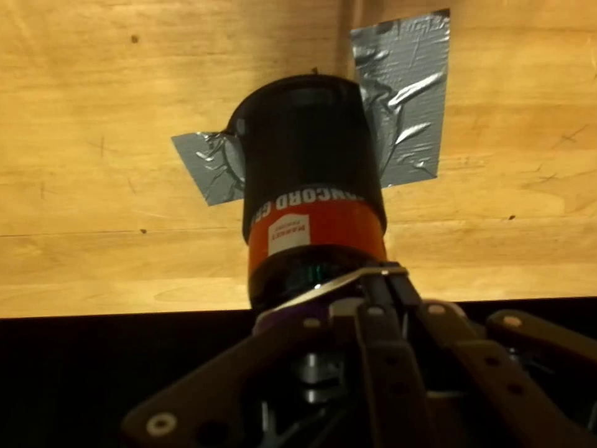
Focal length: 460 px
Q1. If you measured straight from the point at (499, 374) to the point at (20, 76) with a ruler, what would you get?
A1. 10.4 inches

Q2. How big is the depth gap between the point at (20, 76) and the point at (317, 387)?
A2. 4.7 inches

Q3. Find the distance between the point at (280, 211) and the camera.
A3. 8.5 inches

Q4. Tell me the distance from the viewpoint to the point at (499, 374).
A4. 3.6 inches

